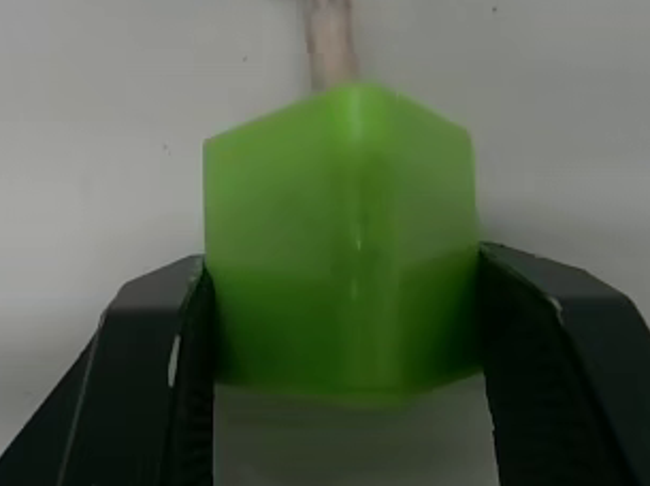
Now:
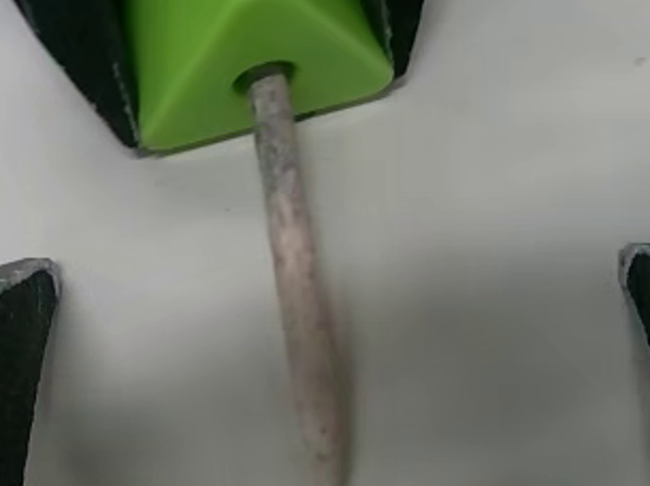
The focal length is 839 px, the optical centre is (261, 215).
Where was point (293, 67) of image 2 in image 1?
moved
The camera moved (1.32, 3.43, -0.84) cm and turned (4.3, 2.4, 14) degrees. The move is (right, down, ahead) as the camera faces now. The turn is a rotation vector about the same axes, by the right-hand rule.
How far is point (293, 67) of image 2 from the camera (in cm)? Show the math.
Match in image 1: it moved, so can't triangulate
Depth by eye ≈ 9.7 cm
